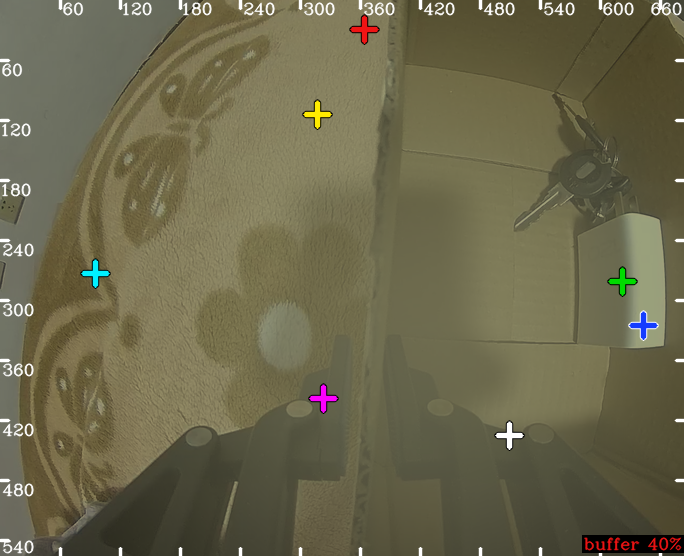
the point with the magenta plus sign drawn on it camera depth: 8.5 centimeters
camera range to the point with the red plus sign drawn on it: 19.9 centimeters
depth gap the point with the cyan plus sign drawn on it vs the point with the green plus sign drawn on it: 11.4 centimeters
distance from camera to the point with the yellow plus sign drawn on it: 19.1 centimeters
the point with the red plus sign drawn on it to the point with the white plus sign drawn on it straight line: 26.8 centimeters
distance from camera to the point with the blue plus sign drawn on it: 9.7 centimeters
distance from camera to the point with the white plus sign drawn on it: 7.0 centimeters
